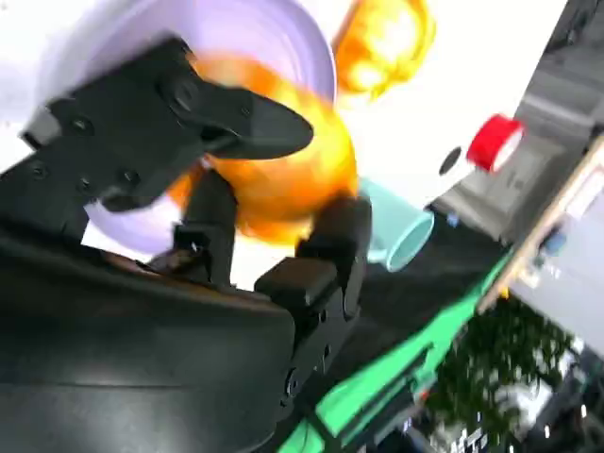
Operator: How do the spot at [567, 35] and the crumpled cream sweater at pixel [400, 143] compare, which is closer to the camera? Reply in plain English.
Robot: I can't see the crumpled cream sweater here.
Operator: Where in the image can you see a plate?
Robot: [256, 39]
